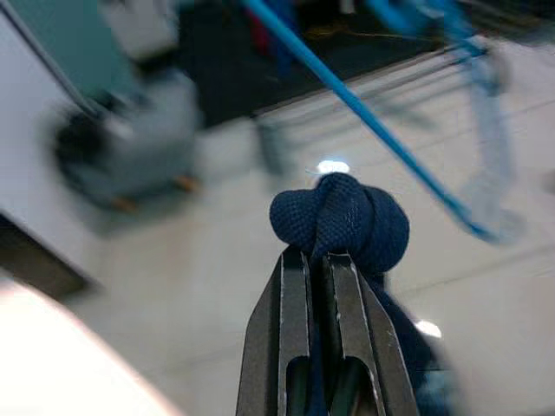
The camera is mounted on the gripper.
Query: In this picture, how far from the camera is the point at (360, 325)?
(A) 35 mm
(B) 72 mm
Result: B
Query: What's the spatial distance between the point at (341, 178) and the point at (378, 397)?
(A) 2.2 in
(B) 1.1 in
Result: A
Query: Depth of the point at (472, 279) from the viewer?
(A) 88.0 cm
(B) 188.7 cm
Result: A
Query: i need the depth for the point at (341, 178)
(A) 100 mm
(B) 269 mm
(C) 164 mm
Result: A
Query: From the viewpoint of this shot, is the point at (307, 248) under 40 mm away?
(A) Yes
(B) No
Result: B
